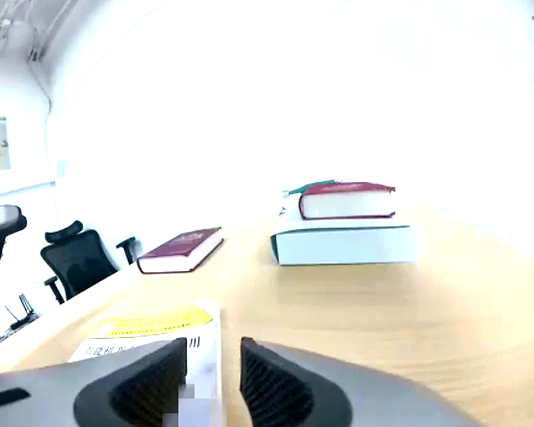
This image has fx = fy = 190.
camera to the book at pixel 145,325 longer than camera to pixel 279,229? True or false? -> False.
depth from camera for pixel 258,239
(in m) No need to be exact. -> 0.52
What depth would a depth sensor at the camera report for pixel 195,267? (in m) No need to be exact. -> 0.38
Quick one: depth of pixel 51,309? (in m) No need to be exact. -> 0.77
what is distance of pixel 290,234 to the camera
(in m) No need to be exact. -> 0.32
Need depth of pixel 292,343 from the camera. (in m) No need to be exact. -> 0.16
